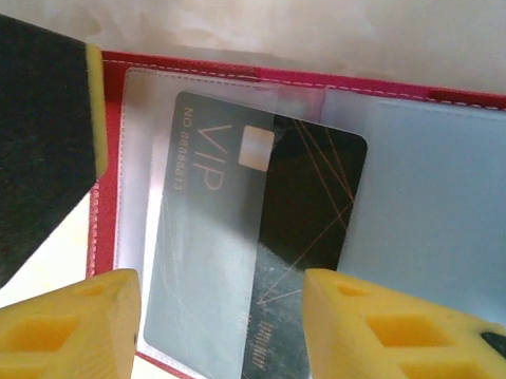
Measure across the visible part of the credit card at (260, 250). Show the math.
Actual span ≈ 5.7 cm
Edges: (159, 225), (332, 269)
Apparent span = √((332 − 159)² + (269 − 225)²) = 179 px
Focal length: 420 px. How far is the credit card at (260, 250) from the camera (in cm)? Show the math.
Depth = focal length × actual span ÷ apparent span = 420 × 5.7 ÷ 179 = 13.4 cm
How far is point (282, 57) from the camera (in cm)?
11.5
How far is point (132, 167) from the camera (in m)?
0.143
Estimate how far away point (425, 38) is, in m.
0.099
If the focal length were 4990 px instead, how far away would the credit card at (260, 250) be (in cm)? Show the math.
Depth = focal length × actual span ÷ apparent span = 4990 × 5.7 ÷ 179 = 158.9 cm
